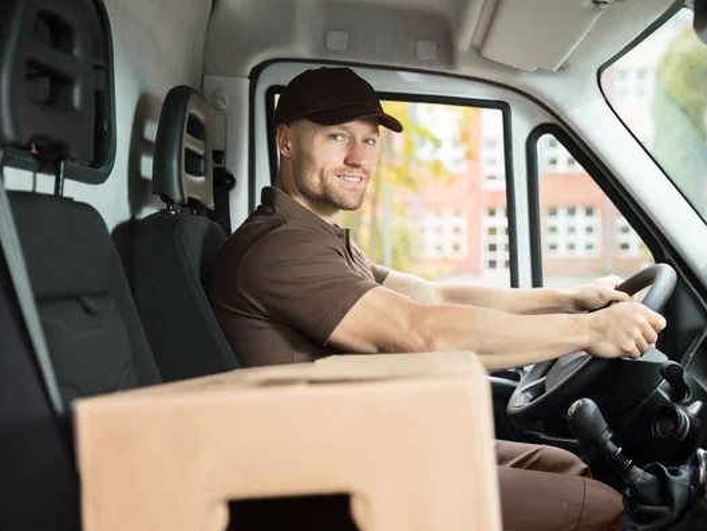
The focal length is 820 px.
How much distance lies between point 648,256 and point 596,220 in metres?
0.89

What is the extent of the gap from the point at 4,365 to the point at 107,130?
0.76 metres

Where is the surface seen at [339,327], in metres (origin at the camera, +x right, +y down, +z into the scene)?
(-0.03, 0.12, 1.58)

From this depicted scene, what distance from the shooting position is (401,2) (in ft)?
7.91

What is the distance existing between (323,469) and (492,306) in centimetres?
170

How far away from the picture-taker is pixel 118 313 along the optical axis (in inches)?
54.9

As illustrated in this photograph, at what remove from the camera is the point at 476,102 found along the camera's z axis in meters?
2.56

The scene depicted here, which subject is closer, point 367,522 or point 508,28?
point 367,522

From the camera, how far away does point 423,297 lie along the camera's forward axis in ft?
7.98

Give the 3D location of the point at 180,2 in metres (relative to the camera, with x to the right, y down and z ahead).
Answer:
(-0.46, -0.70, 2.19)

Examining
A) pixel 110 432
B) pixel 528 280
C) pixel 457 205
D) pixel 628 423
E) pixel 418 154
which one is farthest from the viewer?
pixel 457 205

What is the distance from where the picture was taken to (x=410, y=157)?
5186 millimetres

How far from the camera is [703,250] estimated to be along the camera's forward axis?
6.71ft

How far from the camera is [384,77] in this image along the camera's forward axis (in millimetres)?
2531

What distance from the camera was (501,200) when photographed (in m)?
2.58

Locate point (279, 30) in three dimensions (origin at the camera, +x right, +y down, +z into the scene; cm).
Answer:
(-22, -71, 248)

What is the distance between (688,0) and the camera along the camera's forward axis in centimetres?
191

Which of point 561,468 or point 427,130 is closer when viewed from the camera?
point 561,468

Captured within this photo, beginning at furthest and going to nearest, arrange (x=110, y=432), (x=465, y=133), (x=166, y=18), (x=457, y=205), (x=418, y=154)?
(x=457, y=205)
(x=418, y=154)
(x=465, y=133)
(x=166, y=18)
(x=110, y=432)

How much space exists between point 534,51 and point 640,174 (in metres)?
0.44

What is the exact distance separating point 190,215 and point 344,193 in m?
0.38

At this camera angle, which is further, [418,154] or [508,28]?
[418,154]

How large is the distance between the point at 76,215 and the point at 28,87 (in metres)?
0.28
